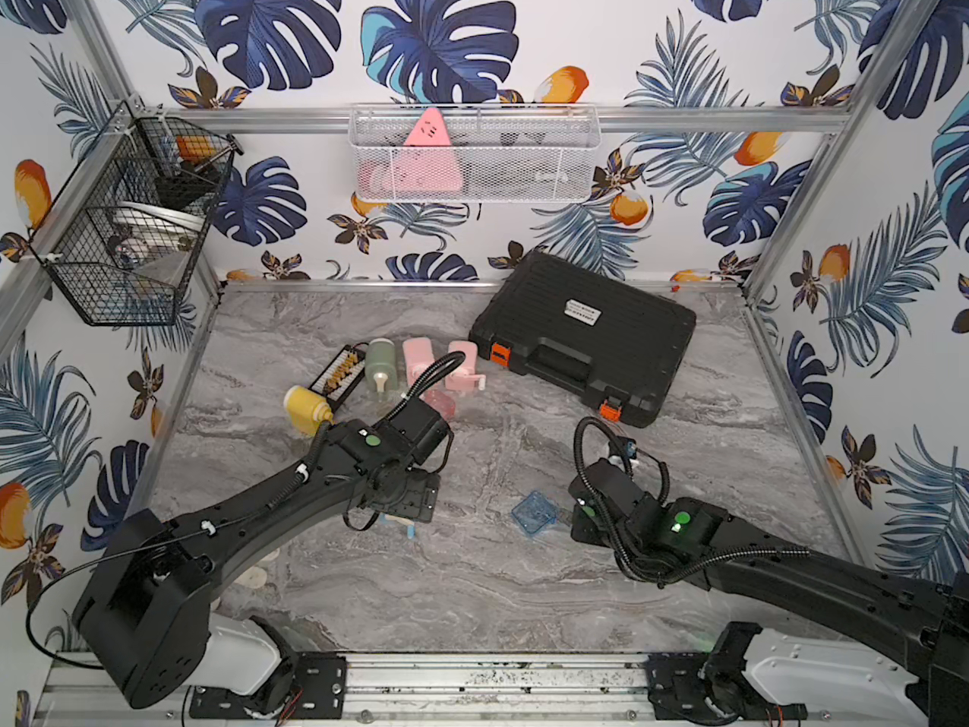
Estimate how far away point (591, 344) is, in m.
1.052
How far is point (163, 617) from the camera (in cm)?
41.5
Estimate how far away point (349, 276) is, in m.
1.284
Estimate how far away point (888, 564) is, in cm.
88.5
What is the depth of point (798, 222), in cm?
109.2
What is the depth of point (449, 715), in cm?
75.0
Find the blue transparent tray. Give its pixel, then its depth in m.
(533, 511), 0.921 m
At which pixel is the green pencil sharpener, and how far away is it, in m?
(383, 374), 1.019 m
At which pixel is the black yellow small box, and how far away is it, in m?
(342, 375), 1.073 m
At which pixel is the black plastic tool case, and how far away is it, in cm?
(637, 346), 104.9 cm
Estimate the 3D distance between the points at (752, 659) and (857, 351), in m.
0.576
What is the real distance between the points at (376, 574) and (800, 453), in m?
0.764
